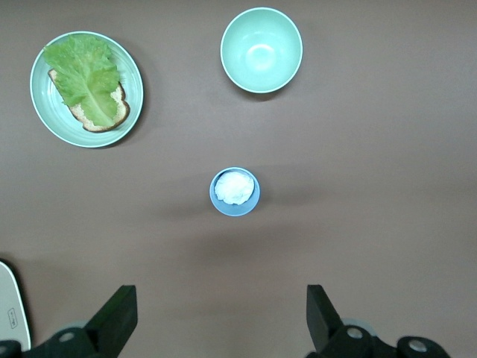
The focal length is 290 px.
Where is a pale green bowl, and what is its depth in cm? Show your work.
Pixel: (262, 45)
Opposite edges: (220, 50), (302, 50)
Size in pixels = 302 - 220 = 82 px
Physical size ~ 13.5 cm
Distance = focal length * physical size / size in pixels = 290 * 13.5 / 82 = 47.7 cm
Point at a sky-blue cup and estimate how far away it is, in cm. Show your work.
Pixel: (232, 210)
Opposite edges: (234, 167), (234, 215)
Size in pixels = 215 - 167 = 48 px
Physical size ~ 8.8 cm
Distance = focal length * physical size / size in pixels = 290 * 8.8 / 48 = 53.2 cm
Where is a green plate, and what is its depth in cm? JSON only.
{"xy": [55, 115], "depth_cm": 52.7}
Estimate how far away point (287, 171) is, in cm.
54.9
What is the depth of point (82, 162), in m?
0.546
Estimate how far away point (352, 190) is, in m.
0.555
